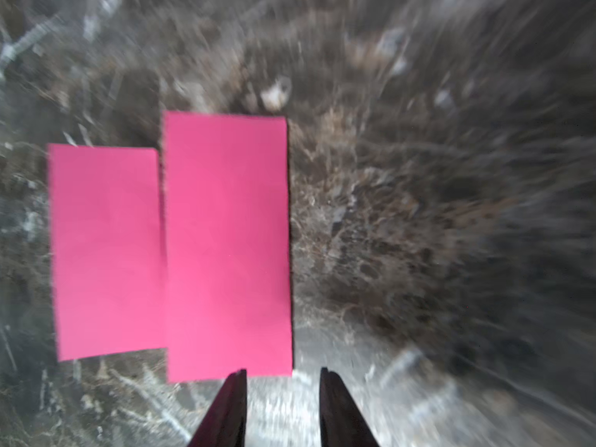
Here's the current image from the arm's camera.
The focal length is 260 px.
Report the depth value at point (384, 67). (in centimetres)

11.9

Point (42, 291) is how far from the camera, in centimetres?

22.0

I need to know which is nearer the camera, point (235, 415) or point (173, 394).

point (235, 415)

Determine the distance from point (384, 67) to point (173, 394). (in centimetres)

21.0

